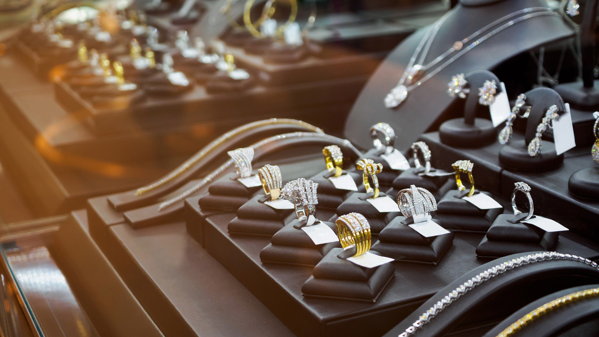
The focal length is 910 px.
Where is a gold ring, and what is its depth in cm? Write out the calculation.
Pixel: (354, 232)
Edges: (344, 215), (365, 252)
Apparent size = √((365 − 344)² + (252 − 215)²) = 43 px
Physical size ≈ 2.2 cm
Depth = focal length × physical size ÷ apparent size = 910 × 2.2 ÷ 43 = 46.6 cm
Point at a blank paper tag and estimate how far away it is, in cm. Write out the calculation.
Pixel: (564, 132)
Edges: (562, 153), (566, 103)
Apparent size = √((566 − 562)² + (153 − 103)²) = 50 px
Physical size ≈ 3.0 cm
Depth = focal length × physical size ÷ apparent size = 910 × 3.0 ÷ 50 = 54.6 cm
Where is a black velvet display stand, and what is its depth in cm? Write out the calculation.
Pixel: (347, 279)
Edges: (304, 283), (392, 277)
Apparent size = √((392 − 304)² + (283 − 277)²) = 88 px
Physical size ≈ 4.6 cm
Depth = focal length × physical size ÷ apparent size = 910 × 4.6 ÷ 88 = 47.6 cm
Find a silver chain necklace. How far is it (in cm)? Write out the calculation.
Pixel: (457, 45)
Edges: (384, 100), (546, 7)
Apparent size = √((546 − 384)² + (100 − 7)²) = 187 px
Physical size ≈ 15.5 cm
Depth = focal length × physical size ÷ apparent size = 910 × 15.5 ÷ 187 = 75.4 cm
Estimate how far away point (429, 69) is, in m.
0.759
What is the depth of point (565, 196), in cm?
53.2
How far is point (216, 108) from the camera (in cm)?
91.1
